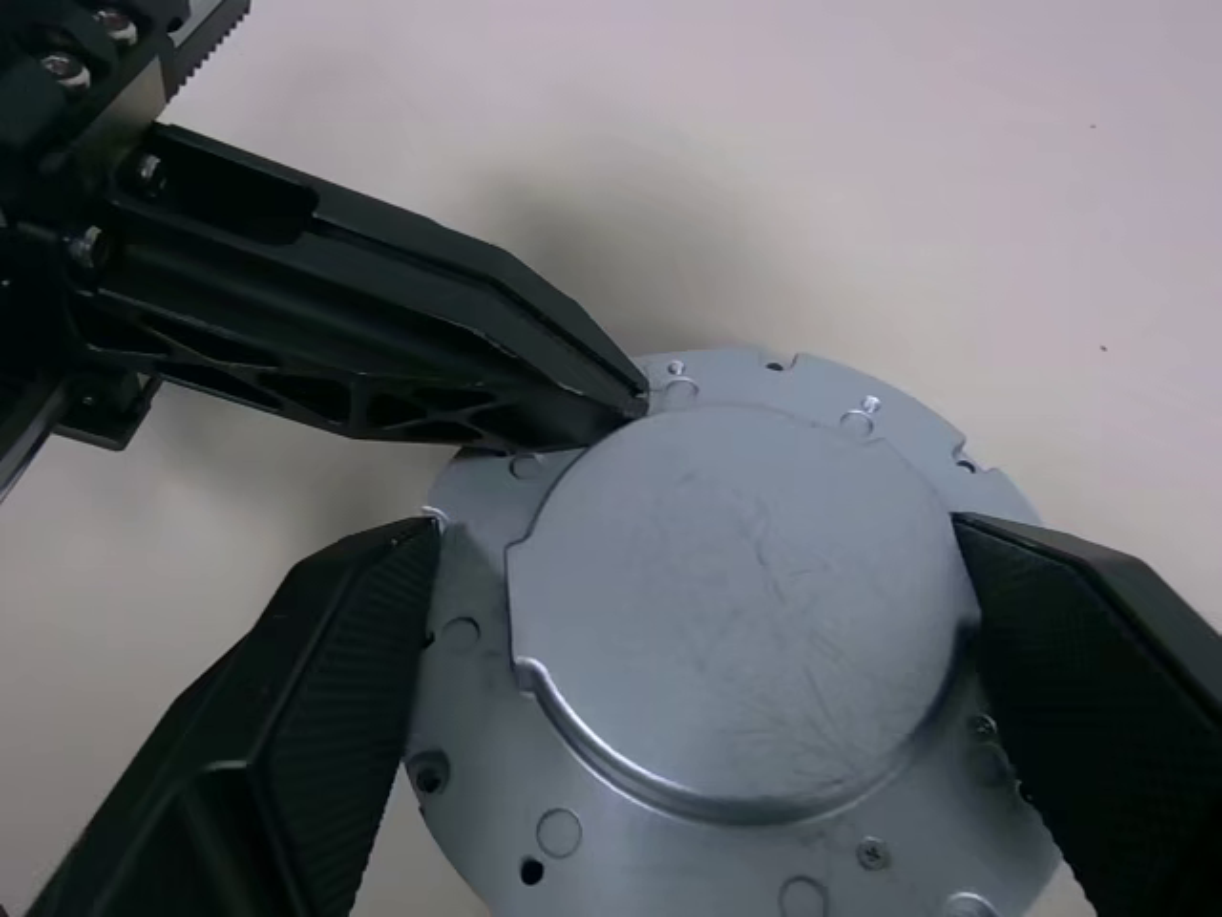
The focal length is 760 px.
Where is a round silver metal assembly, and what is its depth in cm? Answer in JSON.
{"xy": [697, 698], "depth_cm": 8.1}
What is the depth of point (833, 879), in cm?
7.4
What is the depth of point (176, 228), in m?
0.09
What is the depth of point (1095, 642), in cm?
6.7
